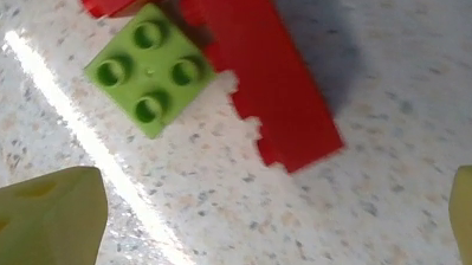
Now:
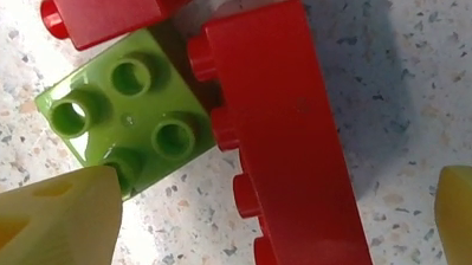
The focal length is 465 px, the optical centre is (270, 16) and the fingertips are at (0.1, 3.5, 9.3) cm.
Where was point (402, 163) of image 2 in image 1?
[362, 79]
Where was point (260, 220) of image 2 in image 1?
[257, 121]
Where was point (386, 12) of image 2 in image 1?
out of view
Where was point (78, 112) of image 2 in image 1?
[114, 71]
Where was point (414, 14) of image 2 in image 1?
out of view
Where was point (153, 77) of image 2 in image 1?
[161, 34]
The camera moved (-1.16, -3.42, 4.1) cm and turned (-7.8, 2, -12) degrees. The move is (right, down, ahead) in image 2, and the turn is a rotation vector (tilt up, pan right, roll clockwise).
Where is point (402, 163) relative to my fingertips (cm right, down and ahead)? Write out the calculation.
Match in image 1: (362, 79)
Lens distortion: small
Without the rotation = (362, 79) rotated by (7.8, -2, 12) degrees = (336, 31)
Parallax in y = 31 - 163 = -132 px
Pixels from centre = 31 - 16 = 15 px
Depth = (focal length * move down - pixels from centre * move ahead) / parallax = (465 * (-3.42) - 15 * 4.1) / (-132) = (-1590.3 - 61.5) / (-132) = -1651.8 / (-132) = 12.5 cm
Right of the camera = (x - centre x) * depth / focal length = (402 - 270) * 12.5 / 465 = 3.5 cm
Down from the camera = (y - centre y) * depth / focal length = (163 - 16) * 12.5 / 465 = 4.0 cm
Offset = (right, down, depth) - fingertips = (3.5, 4.0, 12.5) - (0.1, 3.5, 9.3) = (3.4, 0.5, 3.2) cm
Between the fingers? no
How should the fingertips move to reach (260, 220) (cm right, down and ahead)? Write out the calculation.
Match in image 1: (257, 121)
Lens distortion: small
Without the rotation = (257, 121) rotated by (7.8, -2, 12) degrees = (227, 50)
Parallax in y = 50 - 220 = -170 px
Pixels from centre = 50 - 16 = 34 px
Depth = (focal length * move down - pixels from centre * move ahead) / parallax = (465 * (-3.42) - 34 * 4.1) / (-170) = (-1590.3 - 139.4) / (-170) = -1729.7 / (-170) = 10.2 cm
Right of the camera = (x - centre x) * depth / focal length = (260 - 270) * 10.2 / 465 = -0.2 cm
Down from the camera = (y - centre y) * depth / focal length = (220 - 16) * 10.2 / 465 = 4.5 cm
Offset = (right, down, depth) - fingertips = (-0.2, 4.5, 10.2) - (0.1, 3.5, 9.3) = (-0.3, 1.0, 0.9) cm
Between the fingers? maybe
